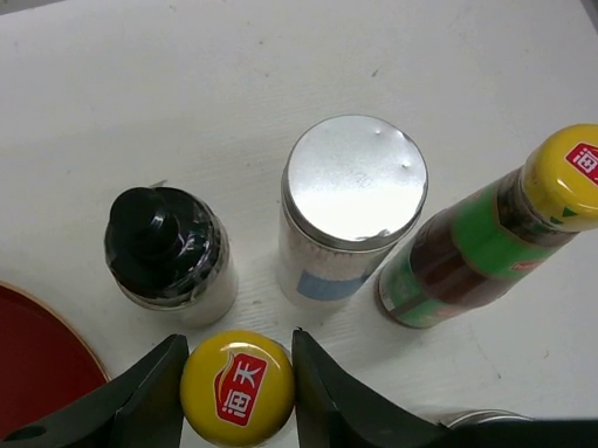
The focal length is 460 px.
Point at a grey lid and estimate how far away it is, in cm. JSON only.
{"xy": [355, 174], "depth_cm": 18.4}
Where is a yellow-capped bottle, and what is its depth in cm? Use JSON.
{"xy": [485, 242], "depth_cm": 18.2}
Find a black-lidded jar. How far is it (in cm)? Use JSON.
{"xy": [167, 254], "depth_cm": 21.3}
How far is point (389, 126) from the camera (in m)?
0.190
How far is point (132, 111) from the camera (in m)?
0.364
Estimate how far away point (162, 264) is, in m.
0.217
